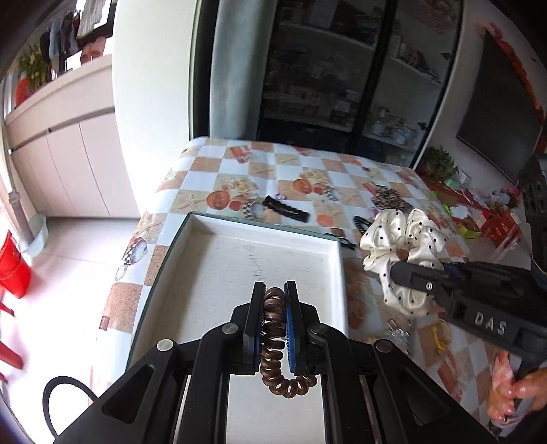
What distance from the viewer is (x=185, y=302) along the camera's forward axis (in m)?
0.219

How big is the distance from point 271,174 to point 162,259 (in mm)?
286

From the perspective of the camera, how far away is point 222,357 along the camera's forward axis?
0.205 ft

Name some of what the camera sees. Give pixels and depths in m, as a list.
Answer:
- table (274,161): 0.488 m

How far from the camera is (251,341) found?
7.3cm

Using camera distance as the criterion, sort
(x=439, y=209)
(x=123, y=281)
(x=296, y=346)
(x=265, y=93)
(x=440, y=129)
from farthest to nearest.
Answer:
1. (x=440, y=129)
2. (x=265, y=93)
3. (x=439, y=209)
4. (x=123, y=281)
5. (x=296, y=346)

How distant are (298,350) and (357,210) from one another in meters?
0.376

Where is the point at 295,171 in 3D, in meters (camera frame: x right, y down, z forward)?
(0.044, -0.139, 0.463)

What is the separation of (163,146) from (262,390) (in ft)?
2.178

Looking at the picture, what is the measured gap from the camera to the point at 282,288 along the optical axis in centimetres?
25.3

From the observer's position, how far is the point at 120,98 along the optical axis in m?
0.398

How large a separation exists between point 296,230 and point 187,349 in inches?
8.85

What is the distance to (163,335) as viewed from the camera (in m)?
0.186

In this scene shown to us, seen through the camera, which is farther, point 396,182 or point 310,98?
point 310,98

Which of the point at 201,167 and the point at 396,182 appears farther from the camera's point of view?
the point at 396,182

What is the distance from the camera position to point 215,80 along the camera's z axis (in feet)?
1.344

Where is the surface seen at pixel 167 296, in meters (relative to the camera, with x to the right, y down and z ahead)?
(-0.127, 0.074, 0.216)

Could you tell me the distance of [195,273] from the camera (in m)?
0.246
